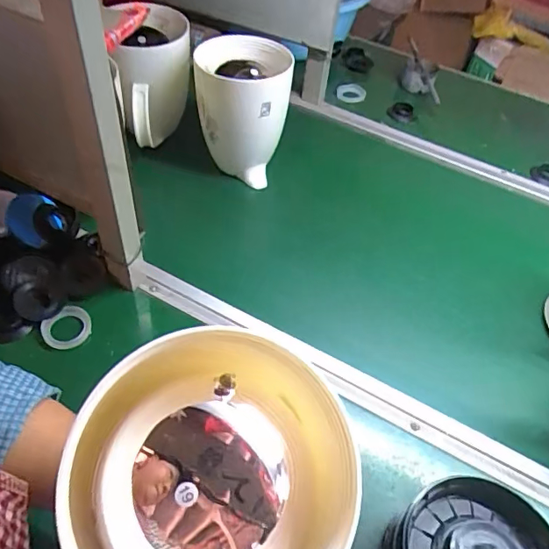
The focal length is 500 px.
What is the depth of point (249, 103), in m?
0.699
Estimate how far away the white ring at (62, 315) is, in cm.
62.2
